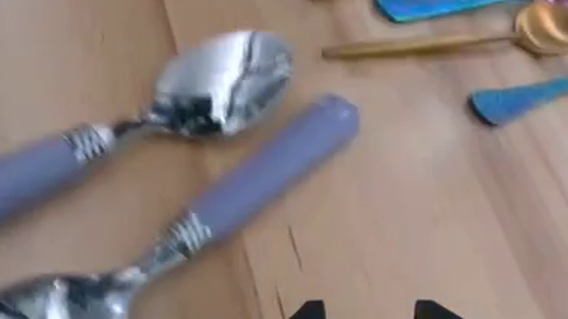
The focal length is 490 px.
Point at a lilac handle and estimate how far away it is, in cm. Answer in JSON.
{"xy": [322, 130], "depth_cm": 18.0}
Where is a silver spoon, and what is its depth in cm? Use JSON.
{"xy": [221, 85], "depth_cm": 15.7}
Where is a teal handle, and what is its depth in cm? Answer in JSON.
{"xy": [500, 105], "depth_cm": 24.2}
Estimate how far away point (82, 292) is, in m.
0.12
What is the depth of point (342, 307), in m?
0.15
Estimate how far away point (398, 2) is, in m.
0.25
